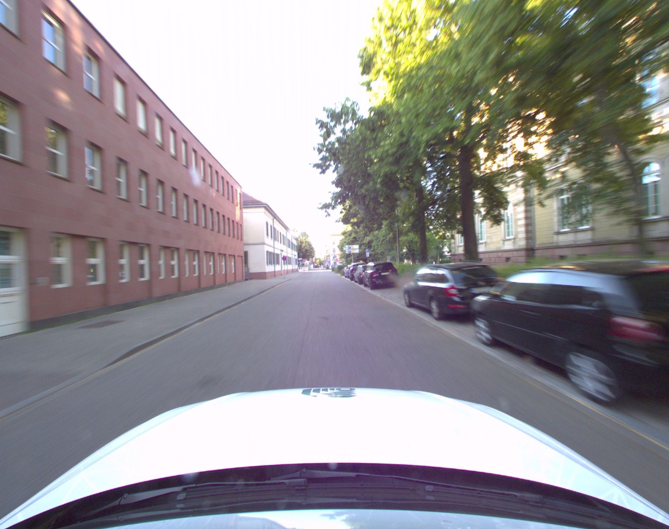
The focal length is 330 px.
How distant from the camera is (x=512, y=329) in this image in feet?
16.9

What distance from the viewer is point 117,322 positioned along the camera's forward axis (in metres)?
9.22

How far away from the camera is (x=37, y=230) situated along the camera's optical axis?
803 centimetres

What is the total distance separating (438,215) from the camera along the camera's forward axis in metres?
22.0

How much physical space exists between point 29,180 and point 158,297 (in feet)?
23.8

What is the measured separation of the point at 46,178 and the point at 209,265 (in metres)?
13.7

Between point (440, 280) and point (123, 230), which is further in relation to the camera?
point (123, 230)

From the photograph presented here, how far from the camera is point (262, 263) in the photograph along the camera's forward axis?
36.6 metres

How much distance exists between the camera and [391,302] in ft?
43.5

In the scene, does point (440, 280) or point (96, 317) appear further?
point (96, 317)

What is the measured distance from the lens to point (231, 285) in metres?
26.0

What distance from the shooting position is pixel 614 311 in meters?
3.40

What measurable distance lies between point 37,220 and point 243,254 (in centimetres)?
2380

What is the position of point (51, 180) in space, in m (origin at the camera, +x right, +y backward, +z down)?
(-7.62, -8.52, -2.22)

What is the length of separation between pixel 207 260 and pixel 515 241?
2660 centimetres

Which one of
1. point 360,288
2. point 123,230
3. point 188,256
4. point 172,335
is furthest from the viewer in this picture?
point 360,288

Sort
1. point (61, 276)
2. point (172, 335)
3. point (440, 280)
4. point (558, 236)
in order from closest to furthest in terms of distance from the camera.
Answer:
1. point (172, 335)
2. point (440, 280)
3. point (61, 276)
4. point (558, 236)

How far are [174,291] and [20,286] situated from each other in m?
8.47

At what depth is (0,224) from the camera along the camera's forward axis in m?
7.05

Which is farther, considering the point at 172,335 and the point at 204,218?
the point at 204,218

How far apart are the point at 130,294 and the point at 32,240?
4.74 m

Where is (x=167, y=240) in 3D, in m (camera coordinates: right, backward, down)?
(-8.02, -15.40, -1.16)

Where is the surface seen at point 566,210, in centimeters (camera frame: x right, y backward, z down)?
(493, -714, -114)
